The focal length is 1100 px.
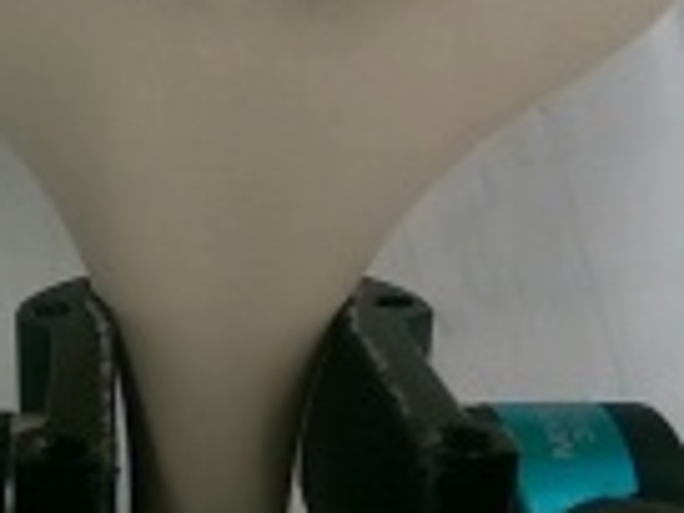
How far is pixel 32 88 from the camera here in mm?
79

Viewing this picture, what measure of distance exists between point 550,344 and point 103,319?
3.25 inches

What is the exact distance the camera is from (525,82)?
89 mm

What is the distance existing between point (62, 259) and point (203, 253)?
63mm

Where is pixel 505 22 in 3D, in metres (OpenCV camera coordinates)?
(0.011, -0.017, 0.085)

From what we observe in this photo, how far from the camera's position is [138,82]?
3.07 inches

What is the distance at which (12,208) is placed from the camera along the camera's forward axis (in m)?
0.140

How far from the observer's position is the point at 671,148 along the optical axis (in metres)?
0.166

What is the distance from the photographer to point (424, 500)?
0.072m

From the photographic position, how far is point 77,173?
8.1 centimetres

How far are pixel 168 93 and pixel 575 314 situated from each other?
3.53 inches

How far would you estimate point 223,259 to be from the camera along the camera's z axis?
3.25 inches

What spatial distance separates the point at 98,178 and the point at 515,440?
3.5 centimetres

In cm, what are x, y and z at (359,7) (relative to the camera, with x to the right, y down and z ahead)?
(0.1, -1.7, 7.9)

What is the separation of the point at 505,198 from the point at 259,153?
82 mm

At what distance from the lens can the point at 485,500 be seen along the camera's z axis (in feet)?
0.239

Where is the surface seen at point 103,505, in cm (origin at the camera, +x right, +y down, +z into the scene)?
(-1.5, 1.6, 6.8)
